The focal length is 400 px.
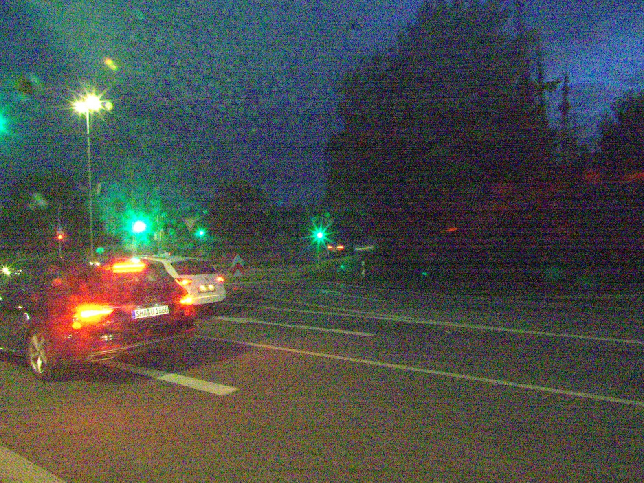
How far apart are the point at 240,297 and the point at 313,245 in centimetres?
5625

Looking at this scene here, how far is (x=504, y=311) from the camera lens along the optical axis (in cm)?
1012

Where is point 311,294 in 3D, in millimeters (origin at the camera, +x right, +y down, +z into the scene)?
(-379, 1845, 14386)

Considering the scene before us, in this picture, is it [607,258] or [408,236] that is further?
[408,236]

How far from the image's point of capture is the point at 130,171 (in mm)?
17609

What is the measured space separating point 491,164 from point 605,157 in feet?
19.7

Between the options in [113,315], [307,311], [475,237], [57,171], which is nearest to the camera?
[113,315]

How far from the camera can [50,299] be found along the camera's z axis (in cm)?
482

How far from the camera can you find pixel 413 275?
2000 cm

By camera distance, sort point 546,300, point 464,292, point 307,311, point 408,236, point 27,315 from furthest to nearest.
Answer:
1. point 408,236
2. point 464,292
3. point 546,300
4. point 307,311
5. point 27,315

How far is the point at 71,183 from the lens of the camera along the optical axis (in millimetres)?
52331

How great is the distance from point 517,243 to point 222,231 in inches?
1904

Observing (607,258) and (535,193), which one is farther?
(535,193)

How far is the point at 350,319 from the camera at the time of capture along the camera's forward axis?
29.3 ft

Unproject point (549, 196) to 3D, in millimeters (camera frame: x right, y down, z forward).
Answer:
(9624, -1804, 16763)

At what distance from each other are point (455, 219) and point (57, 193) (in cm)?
4982

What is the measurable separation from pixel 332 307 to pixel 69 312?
7.10m

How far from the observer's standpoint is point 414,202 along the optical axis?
2277 centimetres

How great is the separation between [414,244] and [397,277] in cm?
330

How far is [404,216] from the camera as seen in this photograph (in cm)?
2496

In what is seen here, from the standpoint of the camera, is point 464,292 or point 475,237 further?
point 475,237

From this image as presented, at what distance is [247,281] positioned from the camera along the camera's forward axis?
2113 centimetres

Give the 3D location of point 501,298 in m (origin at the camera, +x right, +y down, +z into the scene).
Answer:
(6.22, 1.89, 13.71)
